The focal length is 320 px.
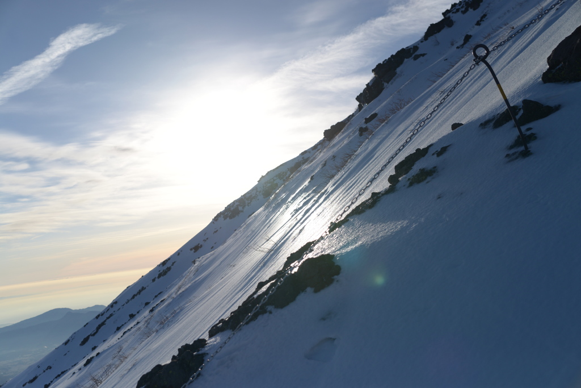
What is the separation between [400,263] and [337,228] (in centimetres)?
209

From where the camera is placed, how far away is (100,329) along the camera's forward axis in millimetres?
34875

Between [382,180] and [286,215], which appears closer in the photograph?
[382,180]

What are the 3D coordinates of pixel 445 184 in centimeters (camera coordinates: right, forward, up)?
(226, 472, 13)

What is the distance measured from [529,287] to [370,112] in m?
18.9

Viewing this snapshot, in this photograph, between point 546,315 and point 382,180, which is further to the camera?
point 382,180

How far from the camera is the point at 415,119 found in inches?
392

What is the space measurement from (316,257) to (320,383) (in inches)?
76.6

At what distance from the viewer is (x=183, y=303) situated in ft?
49.5

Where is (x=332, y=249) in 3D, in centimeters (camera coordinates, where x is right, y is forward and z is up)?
(68, 523, -89)

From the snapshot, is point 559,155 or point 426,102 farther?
point 426,102

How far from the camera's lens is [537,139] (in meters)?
4.25

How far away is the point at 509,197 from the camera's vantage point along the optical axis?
12.3 feet

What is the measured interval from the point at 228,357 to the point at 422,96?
11.2 metres

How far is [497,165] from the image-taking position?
14.2ft

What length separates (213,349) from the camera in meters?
4.97

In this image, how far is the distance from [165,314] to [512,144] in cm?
1600

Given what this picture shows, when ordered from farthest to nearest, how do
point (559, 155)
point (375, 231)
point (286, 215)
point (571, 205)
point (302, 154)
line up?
1. point (302, 154)
2. point (286, 215)
3. point (375, 231)
4. point (559, 155)
5. point (571, 205)

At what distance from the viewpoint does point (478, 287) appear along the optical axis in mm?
3066

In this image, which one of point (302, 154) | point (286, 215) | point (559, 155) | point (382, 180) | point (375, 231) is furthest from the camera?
point (302, 154)

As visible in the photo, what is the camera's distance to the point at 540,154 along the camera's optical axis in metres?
4.00

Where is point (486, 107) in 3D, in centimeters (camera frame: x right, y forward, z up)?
(363, 598, 161)

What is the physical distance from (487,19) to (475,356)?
68.6ft
